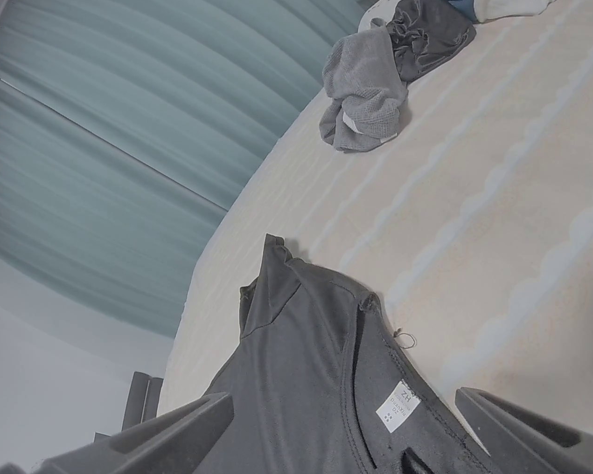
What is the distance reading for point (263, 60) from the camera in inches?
48.71

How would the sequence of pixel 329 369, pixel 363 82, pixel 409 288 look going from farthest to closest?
pixel 363 82
pixel 329 369
pixel 409 288

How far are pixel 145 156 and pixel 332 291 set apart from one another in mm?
1590

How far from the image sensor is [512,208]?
0.408 feet

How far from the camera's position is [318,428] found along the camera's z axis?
6.38 inches

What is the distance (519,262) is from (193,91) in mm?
1595

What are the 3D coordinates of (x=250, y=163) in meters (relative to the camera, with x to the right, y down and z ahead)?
(-0.288, -0.454, 1.491)

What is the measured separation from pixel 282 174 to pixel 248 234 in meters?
0.197

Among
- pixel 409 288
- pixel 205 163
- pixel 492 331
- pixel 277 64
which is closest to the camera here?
pixel 492 331

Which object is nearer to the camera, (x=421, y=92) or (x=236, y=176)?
(x=421, y=92)

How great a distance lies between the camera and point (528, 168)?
0.410ft

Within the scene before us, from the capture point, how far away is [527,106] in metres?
0.144

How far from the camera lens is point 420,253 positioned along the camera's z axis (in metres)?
0.175

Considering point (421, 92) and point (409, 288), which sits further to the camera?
point (421, 92)

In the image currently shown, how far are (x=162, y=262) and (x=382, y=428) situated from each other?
77.58 inches

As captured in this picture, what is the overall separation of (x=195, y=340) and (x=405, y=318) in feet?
2.283

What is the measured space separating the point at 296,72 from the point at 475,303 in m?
1.542

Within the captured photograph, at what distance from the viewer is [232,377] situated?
33.8 centimetres

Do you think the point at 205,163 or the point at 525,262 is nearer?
the point at 525,262

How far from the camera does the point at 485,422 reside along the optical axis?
1.93 inches

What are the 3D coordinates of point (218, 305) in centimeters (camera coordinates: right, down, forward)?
(-20.7, 17.3, 60.8)

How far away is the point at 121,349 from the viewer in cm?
190.2

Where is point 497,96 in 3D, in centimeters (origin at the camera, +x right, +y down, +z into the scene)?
(19.5, -15.4, 18.0)
